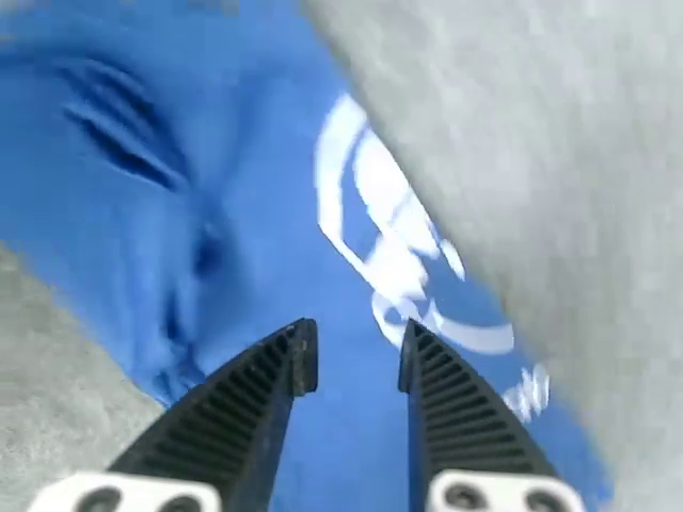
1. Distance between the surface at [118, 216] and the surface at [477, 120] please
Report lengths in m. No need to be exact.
0.15 m
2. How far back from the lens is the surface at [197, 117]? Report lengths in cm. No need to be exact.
19 cm
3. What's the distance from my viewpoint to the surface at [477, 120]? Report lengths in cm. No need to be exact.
20 cm
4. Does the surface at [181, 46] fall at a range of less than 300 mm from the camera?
yes
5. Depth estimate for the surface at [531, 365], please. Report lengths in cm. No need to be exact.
23 cm
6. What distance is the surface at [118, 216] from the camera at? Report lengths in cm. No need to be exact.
19 cm
